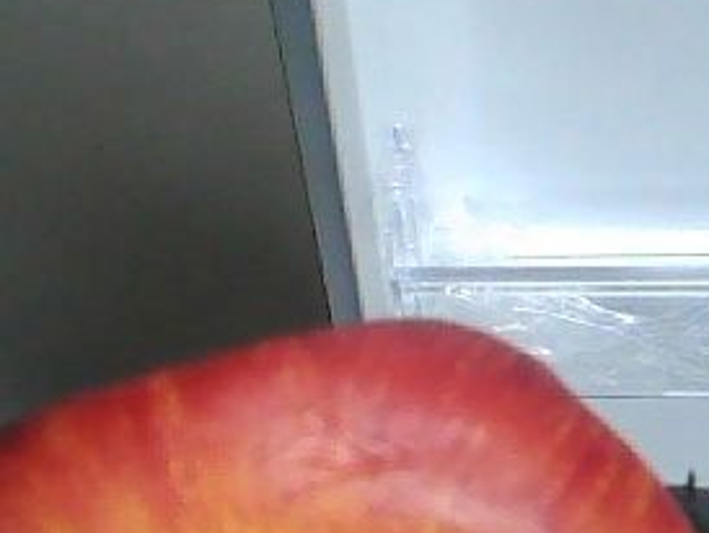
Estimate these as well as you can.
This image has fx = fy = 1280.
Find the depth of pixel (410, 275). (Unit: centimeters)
52.0 cm.
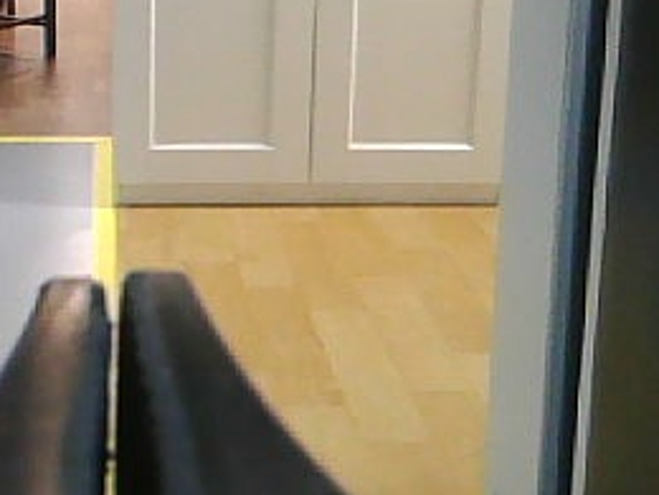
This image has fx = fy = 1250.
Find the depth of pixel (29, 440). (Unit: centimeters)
8.6 cm.
